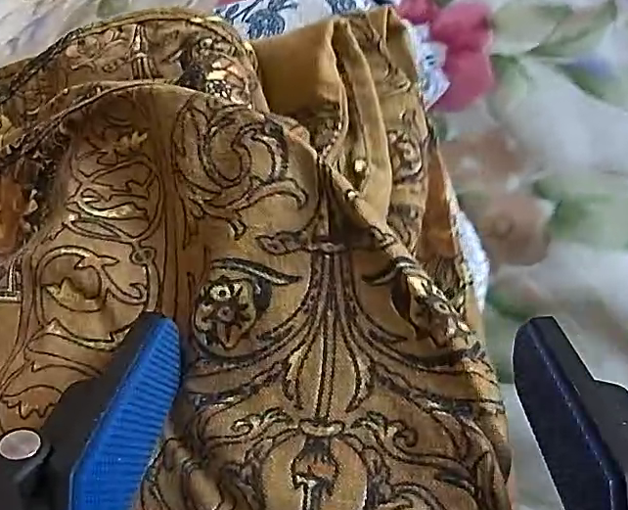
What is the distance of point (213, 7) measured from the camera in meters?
0.706

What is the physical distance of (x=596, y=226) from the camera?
433 millimetres

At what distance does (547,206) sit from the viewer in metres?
0.453

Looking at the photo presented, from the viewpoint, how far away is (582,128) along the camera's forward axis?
18.45 inches

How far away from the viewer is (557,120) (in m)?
0.480

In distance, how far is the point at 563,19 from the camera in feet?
1.703

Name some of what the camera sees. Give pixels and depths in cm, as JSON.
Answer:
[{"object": "bed", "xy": [626, 50], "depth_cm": 48.3}]

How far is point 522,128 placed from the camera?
488 millimetres

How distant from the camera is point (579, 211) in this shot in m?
0.442
